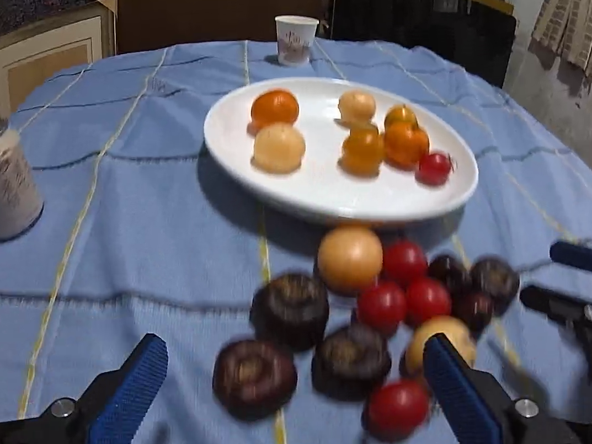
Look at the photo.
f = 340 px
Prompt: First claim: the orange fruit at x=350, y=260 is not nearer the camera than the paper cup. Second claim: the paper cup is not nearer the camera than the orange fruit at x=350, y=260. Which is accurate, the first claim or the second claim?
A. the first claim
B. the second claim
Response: B. the second claim

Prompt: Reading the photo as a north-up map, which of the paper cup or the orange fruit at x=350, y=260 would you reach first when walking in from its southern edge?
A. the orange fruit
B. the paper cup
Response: A. the orange fruit

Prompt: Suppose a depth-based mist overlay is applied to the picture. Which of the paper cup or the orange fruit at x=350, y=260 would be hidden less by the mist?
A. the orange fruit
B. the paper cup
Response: A. the orange fruit

